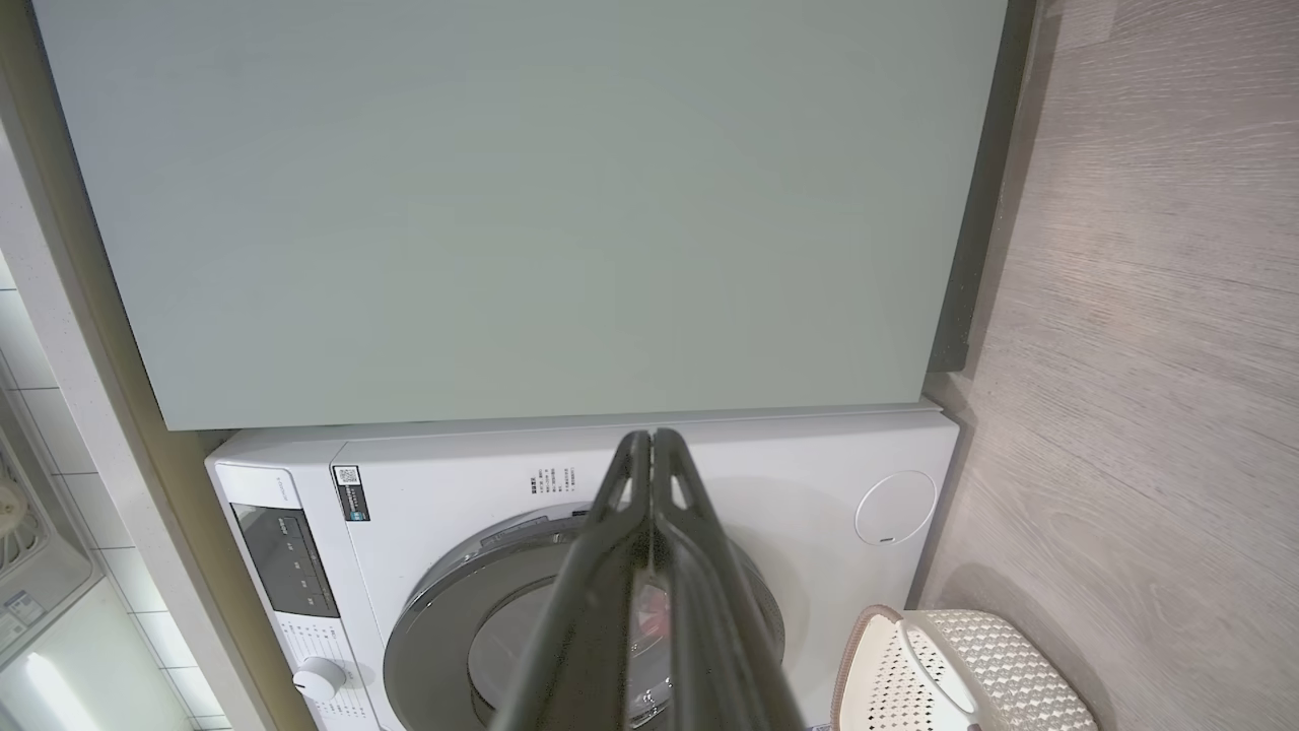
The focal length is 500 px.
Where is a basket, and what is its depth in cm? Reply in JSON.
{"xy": [945, 671], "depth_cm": 49.7}
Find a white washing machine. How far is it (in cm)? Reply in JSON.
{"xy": [408, 521], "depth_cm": 54.1}
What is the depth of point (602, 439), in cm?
54.7
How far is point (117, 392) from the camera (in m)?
0.445
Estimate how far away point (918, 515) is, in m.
0.656
